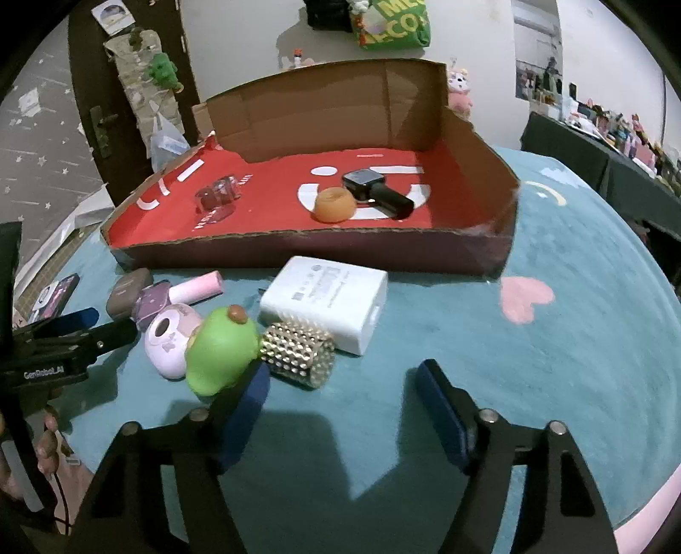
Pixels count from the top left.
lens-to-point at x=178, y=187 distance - 282 mm
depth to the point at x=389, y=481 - 88 mm
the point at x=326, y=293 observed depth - 132 mm
